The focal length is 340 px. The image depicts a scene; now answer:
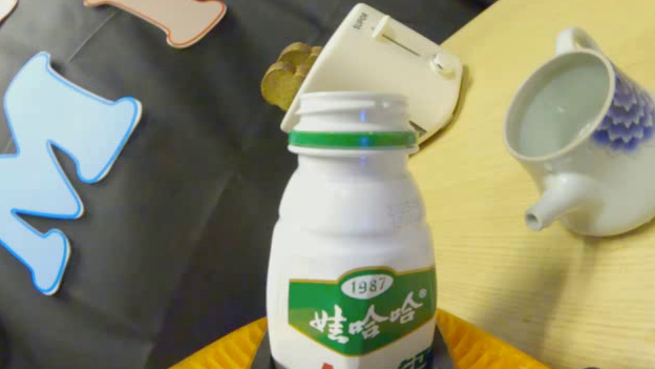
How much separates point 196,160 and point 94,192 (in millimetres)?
151

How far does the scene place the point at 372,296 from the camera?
0.079m

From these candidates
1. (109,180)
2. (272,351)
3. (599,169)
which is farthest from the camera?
(109,180)

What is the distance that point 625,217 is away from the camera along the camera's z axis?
6.7 centimetres

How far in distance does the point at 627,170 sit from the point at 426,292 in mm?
67

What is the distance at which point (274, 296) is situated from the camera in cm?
9.1

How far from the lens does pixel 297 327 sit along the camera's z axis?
0.282 feet

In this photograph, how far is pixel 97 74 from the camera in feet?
1.086

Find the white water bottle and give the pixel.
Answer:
(350, 249)

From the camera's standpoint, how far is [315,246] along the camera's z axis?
8.2cm

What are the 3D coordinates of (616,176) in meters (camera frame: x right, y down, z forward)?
(0.073, -0.001, 0.061)

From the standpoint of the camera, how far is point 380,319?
80 millimetres

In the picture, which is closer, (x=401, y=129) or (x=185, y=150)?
(x=401, y=129)

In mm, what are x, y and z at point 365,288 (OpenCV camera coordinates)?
(9, 29, 79)

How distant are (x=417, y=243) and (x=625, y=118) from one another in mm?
66

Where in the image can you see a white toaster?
[383,65]

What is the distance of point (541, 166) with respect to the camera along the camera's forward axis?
74mm

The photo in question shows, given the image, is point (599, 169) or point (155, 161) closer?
point (599, 169)

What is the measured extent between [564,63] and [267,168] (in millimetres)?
375
